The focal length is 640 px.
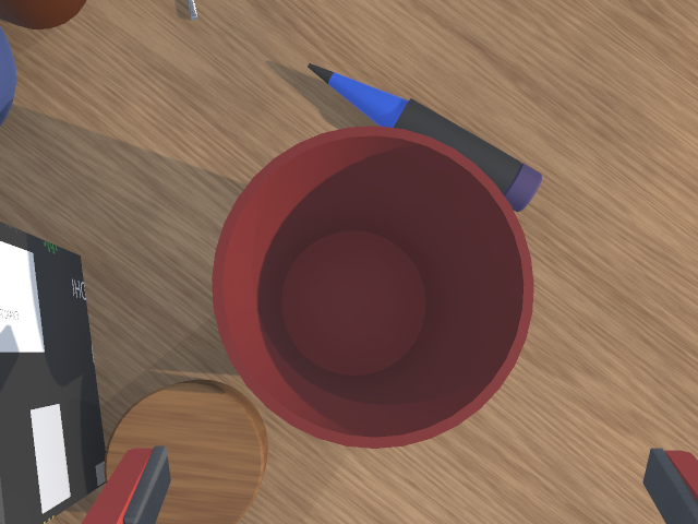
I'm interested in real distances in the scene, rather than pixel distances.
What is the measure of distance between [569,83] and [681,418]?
148 millimetres

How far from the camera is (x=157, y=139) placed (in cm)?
26.5

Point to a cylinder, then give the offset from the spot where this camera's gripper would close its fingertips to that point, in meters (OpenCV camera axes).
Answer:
(199, 449), offset (-0.062, 0.025, 0.096)

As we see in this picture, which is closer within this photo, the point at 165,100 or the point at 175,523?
the point at 175,523

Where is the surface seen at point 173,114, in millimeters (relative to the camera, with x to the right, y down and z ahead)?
(-72, -61, 267)

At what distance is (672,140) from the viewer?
281 mm

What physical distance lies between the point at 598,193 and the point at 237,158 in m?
0.153

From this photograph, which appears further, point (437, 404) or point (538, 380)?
point (538, 380)

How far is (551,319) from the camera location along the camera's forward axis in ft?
0.874

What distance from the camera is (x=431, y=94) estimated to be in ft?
0.906

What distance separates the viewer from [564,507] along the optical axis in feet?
0.841

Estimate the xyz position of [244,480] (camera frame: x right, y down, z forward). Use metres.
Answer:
(-0.035, 0.074, 0.219)

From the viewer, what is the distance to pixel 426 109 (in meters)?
0.258

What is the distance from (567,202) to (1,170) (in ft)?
0.764

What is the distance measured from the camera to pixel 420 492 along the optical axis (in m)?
0.253

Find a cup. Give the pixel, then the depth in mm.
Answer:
[372,287], 259 mm

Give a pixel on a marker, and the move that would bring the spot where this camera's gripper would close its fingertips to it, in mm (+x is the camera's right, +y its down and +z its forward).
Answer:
(441, 129), offset (25, -91, 131)

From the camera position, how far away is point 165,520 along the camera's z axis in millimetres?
216

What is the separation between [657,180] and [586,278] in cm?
5.4

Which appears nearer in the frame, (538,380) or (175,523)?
(175,523)
